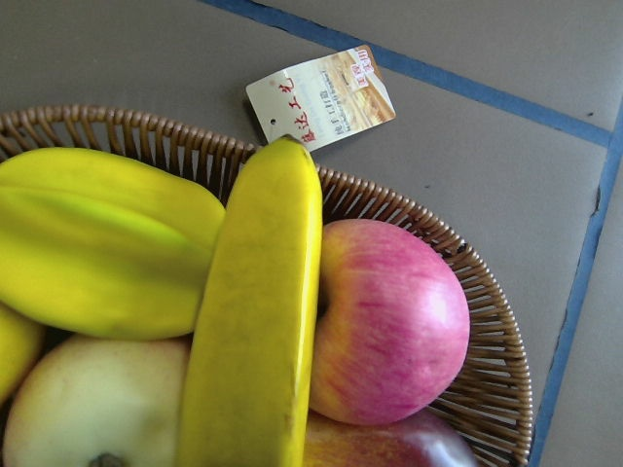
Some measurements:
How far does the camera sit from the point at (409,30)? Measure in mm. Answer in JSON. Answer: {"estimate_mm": 246}
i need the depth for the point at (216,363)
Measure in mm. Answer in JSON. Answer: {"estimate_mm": 140}
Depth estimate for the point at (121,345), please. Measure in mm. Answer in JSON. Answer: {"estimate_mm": 163}
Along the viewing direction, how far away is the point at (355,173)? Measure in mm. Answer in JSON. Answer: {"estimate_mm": 243}
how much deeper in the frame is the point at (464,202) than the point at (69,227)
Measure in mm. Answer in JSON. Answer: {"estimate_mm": 99}
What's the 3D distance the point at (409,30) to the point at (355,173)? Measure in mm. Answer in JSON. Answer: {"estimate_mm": 84}
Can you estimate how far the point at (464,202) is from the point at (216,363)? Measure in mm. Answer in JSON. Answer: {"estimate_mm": 173}
